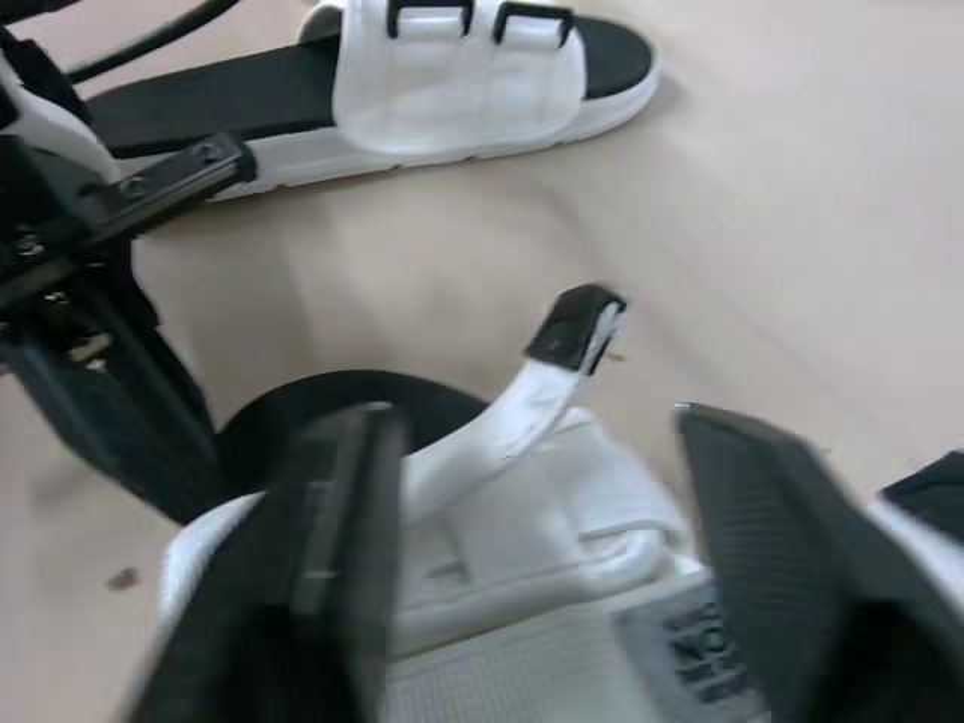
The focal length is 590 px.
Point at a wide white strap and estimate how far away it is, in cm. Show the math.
Position in the image: (467, 76)
Opposite edges: (336, 77), (585, 77)
Span in the image = 585 - 336 = 249 px
True span ≈ 9.8 cm
Depth = focal length * true span / span in the image = 590 * 9.8 / 249 = 23.2 cm
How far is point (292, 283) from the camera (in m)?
0.21
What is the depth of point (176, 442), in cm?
13.6
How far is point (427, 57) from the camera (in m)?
0.21
